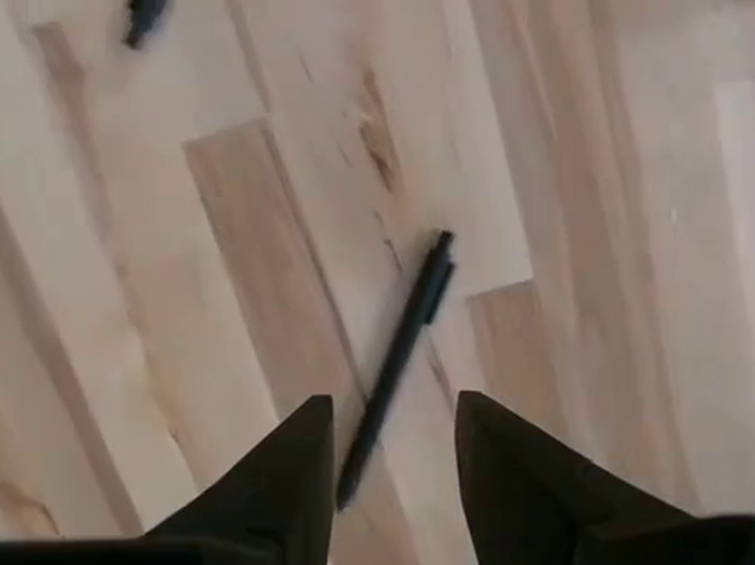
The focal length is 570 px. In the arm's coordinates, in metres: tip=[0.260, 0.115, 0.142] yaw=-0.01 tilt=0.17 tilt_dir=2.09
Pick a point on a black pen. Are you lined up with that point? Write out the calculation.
Black pen: at (435, 275)
Spot straight below the gripper: (389, 287)
Offset right in the image ≈ 0.020 m
Offset up in the image ≈ 0.006 m
Image right, in the arm's axes = (cos(yaw), sin(yaw)) = (cos(-0.01), sin(-0.01)) = (1.000, -0.010)
Image up, in the arm's axes = (-sin(yaw), cos(yaw)) = (0.010, 1.000)
Move = offset right * image right + offset up * image up = 0.020 * (1.000, -0.010) + 0.006 * (0.010, 1.000) = (0.020, 0.006) m
Goal = tip + move = (0.260, 0.115) + (0.020, 0.006) = (0.280, 0.121) m
Length of the move = sqrt(0.020^2 + 0.006^2) = 0.021 m
Lined up (within 0.02 m)? 0.021 >= 0.02, so no
